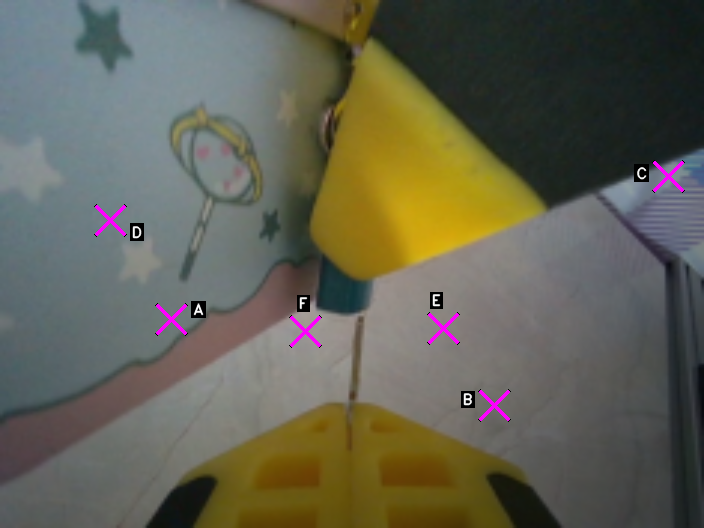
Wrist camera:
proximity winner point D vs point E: point D
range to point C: 56 centimetres
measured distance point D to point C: 68 centimetres
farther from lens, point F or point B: point B
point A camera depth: 7 centimetres
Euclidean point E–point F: 10 centimetres
